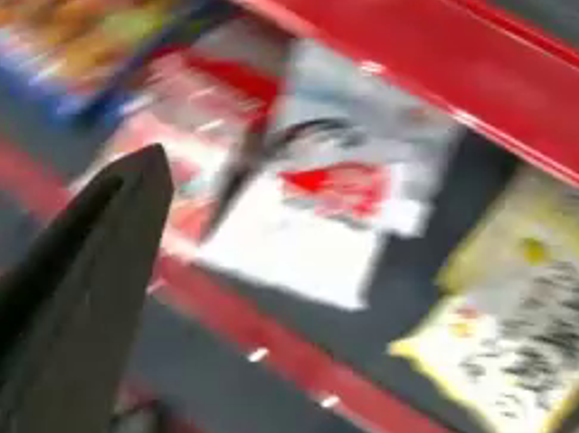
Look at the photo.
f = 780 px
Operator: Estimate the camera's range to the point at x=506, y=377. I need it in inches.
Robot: 22.9
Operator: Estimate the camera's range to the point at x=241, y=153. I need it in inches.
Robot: 27.0
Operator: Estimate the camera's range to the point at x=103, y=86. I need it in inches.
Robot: 28.8
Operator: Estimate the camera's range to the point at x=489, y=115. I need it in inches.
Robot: 9.4
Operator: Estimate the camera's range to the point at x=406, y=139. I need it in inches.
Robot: 25.8
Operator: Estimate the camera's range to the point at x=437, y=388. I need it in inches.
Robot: 23.6
